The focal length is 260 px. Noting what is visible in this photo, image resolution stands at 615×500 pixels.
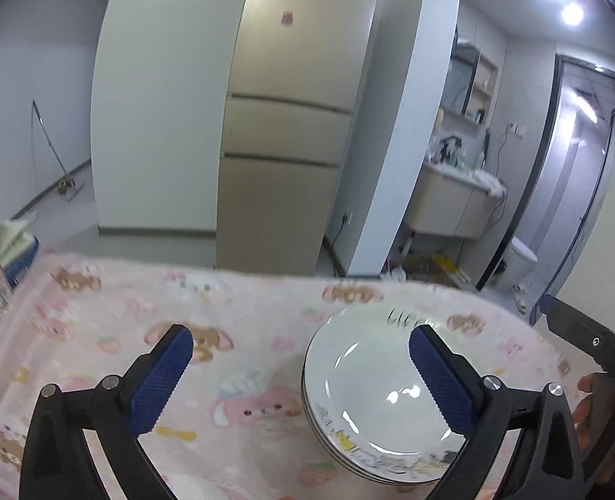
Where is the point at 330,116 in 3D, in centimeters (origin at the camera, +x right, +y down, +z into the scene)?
(9.6, -54.8, 97.9)

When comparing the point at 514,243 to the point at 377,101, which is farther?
the point at 514,243

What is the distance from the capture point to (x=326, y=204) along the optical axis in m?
1.21

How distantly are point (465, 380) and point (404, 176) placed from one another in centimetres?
138.5

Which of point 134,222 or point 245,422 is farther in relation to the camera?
point 134,222

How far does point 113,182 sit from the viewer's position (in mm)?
1334

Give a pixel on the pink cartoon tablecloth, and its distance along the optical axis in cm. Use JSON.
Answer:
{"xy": [225, 329], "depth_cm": 27.4}

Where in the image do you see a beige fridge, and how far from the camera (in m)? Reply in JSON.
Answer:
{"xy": [284, 155], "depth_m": 1.032}

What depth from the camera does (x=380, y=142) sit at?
1253 millimetres

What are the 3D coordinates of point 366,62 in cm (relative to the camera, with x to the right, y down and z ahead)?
(37.6, -115.9, 128.9)

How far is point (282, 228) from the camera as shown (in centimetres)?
122.5

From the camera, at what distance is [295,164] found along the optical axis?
106.2cm

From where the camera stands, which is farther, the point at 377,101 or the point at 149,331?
the point at 377,101

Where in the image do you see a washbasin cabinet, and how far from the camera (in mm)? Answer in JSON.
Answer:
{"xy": [455, 206], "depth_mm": 1474}

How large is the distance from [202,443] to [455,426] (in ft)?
0.65

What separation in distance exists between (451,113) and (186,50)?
5.947 ft

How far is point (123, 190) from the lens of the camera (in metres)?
1.39

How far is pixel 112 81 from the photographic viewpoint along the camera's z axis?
970 mm

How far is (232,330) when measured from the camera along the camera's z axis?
10.83 inches

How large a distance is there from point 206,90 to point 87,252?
1283 millimetres
